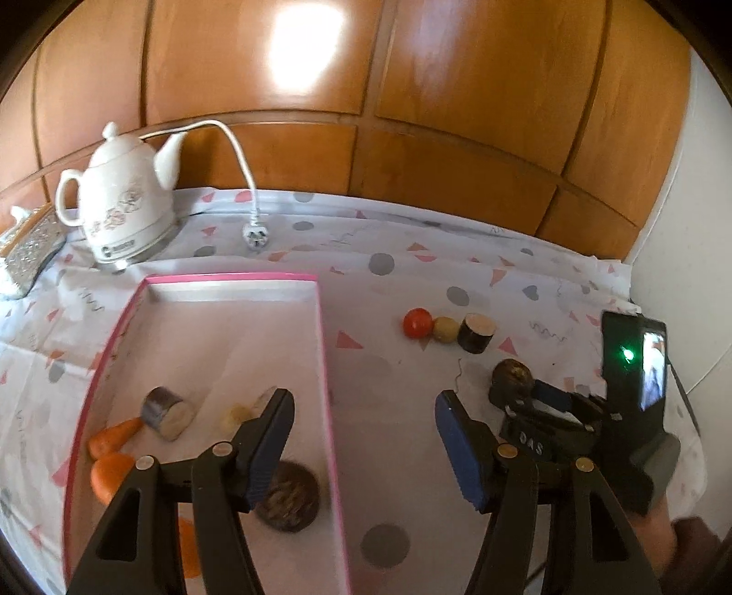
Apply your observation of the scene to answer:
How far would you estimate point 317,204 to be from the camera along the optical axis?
0.392 meters

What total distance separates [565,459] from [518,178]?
0.468m

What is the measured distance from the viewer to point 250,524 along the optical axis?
126 mm

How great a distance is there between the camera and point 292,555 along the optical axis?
4.62 inches

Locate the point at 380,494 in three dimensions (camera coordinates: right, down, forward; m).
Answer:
(0.012, 0.115, 0.157)

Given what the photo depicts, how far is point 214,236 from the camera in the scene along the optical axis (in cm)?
33.1

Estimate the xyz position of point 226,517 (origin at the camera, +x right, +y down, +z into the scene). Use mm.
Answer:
(-31, 46, 47)

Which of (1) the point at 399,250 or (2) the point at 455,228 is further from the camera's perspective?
(2) the point at 455,228

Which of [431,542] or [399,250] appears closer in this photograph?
[431,542]

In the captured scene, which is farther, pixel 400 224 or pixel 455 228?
pixel 455 228

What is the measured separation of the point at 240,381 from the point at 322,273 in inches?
5.82

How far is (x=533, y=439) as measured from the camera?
0.137m

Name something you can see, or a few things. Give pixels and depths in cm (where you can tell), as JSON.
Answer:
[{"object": "pink tray", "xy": [316, 329]}, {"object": "cut stub", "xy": [167, 412], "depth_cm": 13.8}, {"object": "carrot", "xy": [112, 435]}, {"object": "silver tissue box", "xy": [28, 247]}, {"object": "white kettle", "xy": [124, 201]}]

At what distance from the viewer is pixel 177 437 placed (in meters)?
0.151

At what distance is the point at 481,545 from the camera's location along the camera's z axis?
0.133 m

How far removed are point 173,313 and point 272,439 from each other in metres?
0.216

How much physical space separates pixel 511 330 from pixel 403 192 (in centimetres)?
27.7

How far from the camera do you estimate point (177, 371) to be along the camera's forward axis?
0.189m
